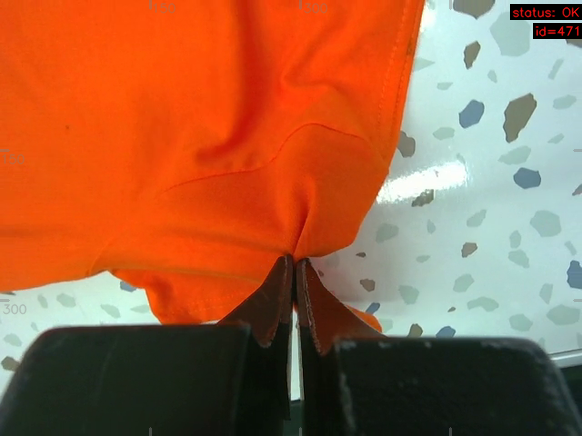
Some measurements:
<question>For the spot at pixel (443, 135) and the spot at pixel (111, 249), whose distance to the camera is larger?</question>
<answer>The spot at pixel (111, 249)</answer>
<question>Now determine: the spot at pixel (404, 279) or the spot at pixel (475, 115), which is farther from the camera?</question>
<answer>The spot at pixel (404, 279)</answer>
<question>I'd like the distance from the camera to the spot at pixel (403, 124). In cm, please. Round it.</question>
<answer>21 cm</answer>
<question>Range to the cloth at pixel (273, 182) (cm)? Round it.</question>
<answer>21 cm</answer>
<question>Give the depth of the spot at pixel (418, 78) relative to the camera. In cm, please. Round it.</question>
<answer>20 cm</answer>
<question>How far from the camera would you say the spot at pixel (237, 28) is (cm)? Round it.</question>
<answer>19 cm</answer>
